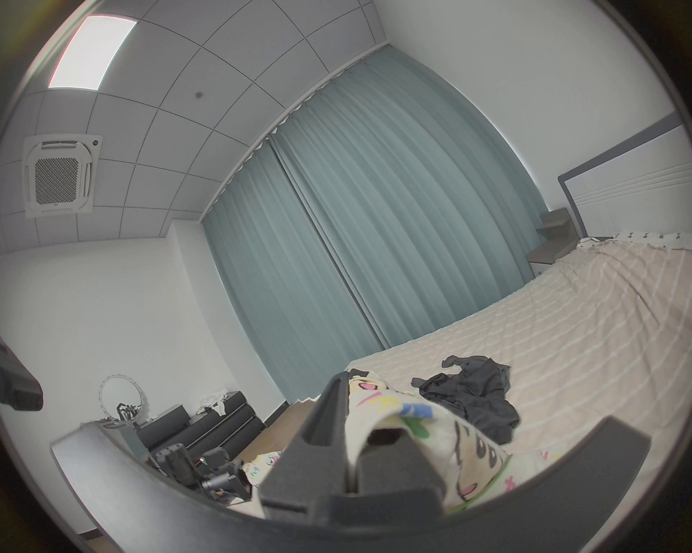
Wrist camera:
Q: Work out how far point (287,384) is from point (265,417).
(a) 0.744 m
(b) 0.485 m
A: b
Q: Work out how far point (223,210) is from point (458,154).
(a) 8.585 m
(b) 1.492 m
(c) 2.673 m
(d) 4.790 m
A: c
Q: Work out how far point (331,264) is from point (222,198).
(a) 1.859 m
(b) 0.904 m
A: a
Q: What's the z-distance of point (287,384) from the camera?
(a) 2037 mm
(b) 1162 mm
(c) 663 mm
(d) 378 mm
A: a
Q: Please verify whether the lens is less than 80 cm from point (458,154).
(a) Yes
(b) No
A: b
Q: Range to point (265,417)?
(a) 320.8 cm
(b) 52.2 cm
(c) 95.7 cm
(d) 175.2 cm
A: d
